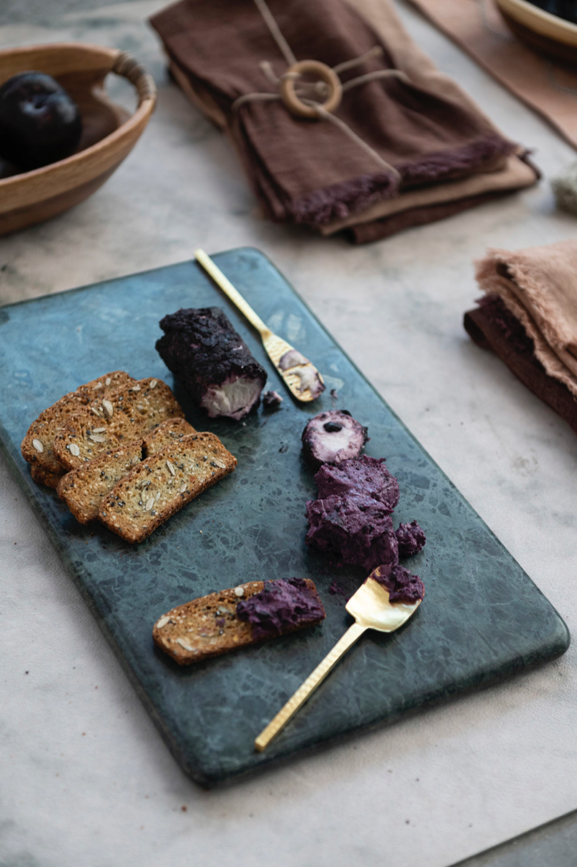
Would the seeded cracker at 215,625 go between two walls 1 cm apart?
Nope
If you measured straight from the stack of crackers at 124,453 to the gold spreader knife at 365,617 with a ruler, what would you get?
Roughly 15.6 cm
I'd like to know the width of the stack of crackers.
Roughly 11.0 cm
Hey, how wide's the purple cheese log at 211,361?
Roughly 4.0 cm
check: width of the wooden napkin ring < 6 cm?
Yep
